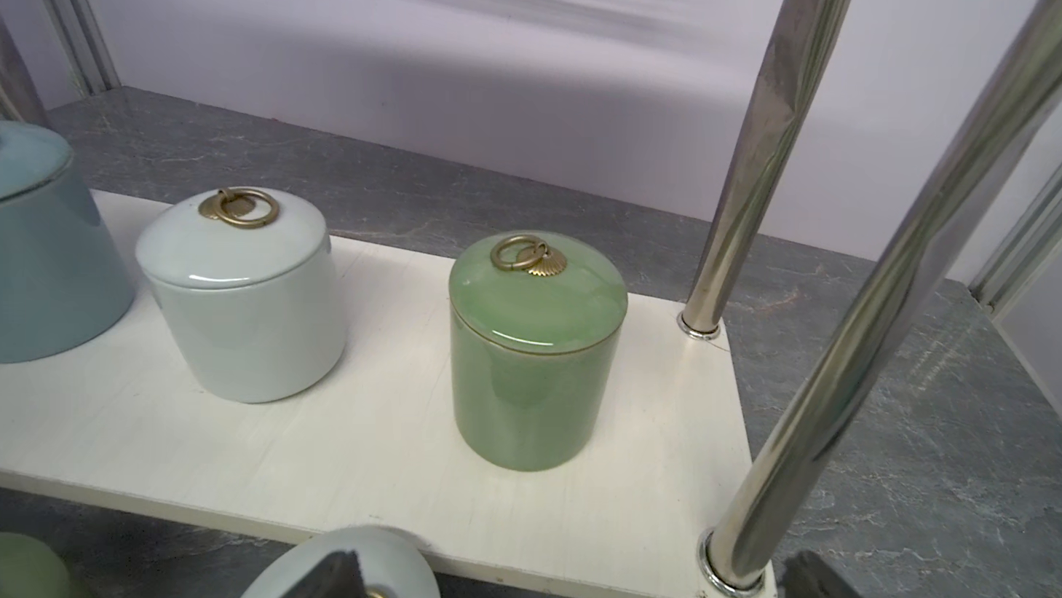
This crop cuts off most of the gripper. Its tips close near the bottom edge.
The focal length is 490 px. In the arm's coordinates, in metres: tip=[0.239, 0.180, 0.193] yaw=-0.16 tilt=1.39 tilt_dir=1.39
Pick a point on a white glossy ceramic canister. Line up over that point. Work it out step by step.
White glossy ceramic canister: pixel (234, 258)
Going straight down, the gripper lands: below the image
Offset right in the image ≈ -0.141 m
Offset up in the image ≈ 0.133 m
Image right, in the arm's axes = (cos(yaw), sin(yaw)) = (cos(-0.16), sin(-0.16)) = (0.987, -0.159)
Image up, in the arm's axes = (-sin(yaw), cos(yaw)) = (0.159, 0.987)
Move = offset right × image right + offset up × image up = -0.141 × (0.987, -0.159) + 0.133 × (0.159, 0.987) = (-0.118, 0.154) m
New position = tip + move = (0.239, 0.180) + (-0.118, 0.154) = (0.121, 0.334) m
Length of the move = √((-0.118)² + 0.154²) = 0.194 m
Lined up before moving (within 0.02 m)? 0.194 ≥ 0.02, so no
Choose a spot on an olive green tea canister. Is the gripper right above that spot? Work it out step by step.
Olive green tea canister: pixel (540, 301)
Going straight down, the gripper lands: below the image
Offset right in the image ≈ -0.009 m
Offset up in the image ≈ 0.118 m
Image right, in the arm's axes = (cos(yaw), sin(yaw)) = (cos(-0.16), sin(-0.16)) = (0.987, -0.159)
Image up, in the arm's axes = (-sin(yaw), cos(yaw)) = (0.159, 0.987)
Move = offset right × image right + offset up × image up = -0.009 × (0.987, -0.159) + 0.118 × (0.159, 0.987) = (0.010, 0.118) m
New position = tip + move = (0.239, 0.180) + (0.010, 0.118) = (0.249, 0.298) m
Length of the move = √(0.010² + 0.118²) = 0.118 m
Lined up (within 0.02 m)? 0.118 ≥ 0.02, so no
